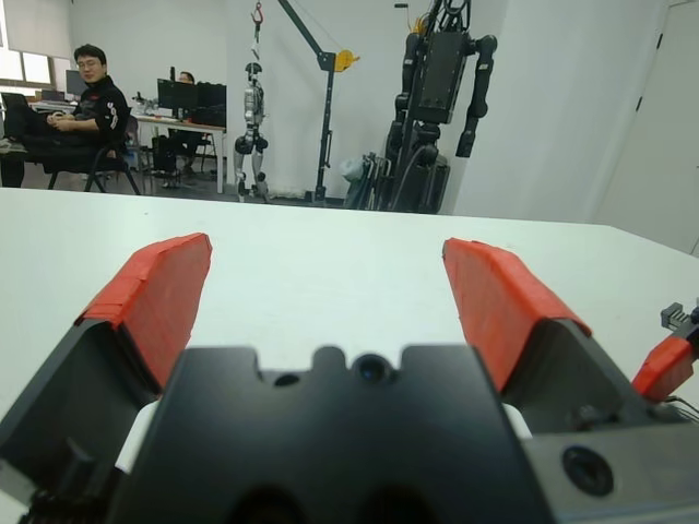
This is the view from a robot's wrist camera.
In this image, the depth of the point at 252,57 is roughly 2.48 metres.
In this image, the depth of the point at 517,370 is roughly 0.08 metres.
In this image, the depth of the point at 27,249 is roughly 0.34 metres.
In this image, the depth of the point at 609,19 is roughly 2.00 metres.
